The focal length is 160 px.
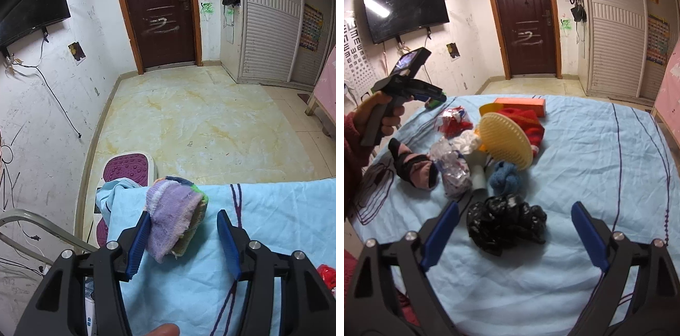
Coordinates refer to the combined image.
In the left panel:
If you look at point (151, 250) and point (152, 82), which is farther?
point (152, 82)

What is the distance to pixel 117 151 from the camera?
1.226 m

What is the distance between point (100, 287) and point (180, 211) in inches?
2.86

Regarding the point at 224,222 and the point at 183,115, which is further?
the point at 183,115

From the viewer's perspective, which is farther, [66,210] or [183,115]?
[183,115]

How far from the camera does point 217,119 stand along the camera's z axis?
123.7 centimetres

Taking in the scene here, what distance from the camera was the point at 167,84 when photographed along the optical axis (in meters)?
1.665

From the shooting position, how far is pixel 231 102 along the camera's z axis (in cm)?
133.8

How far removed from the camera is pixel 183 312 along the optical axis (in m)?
0.088

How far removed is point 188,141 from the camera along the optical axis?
1159mm

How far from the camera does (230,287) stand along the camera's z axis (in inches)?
3.70

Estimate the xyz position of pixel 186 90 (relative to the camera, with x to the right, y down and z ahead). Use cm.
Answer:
(17.7, -82.7, 153.8)

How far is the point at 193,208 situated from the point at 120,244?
5.6 centimetres

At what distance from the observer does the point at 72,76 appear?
0.931 m

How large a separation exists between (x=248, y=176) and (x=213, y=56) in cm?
184.0

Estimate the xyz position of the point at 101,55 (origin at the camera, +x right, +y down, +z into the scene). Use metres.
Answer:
(-0.802, -1.301, 1.390)

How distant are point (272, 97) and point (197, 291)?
1.881 m
